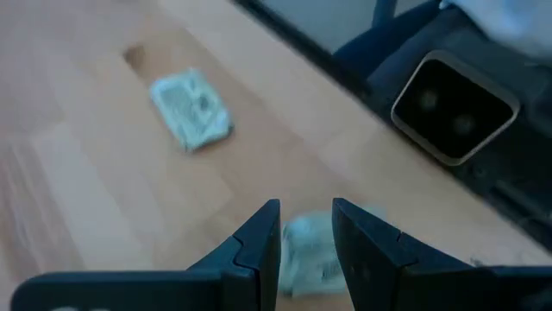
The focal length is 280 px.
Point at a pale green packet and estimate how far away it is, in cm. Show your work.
Position in the image: (186, 99)
Edges: (165, 123), (218, 93)
Size in the image = √((218 − 165)² + (123 − 93)²) = 61 px
True size ≈ 3.5 cm
Depth = focal length × true size / size in the image = 280 × 3.5 / 61 = 16.1 cm
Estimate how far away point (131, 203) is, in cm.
13.3
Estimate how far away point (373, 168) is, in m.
0.14
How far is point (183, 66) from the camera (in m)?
0.18
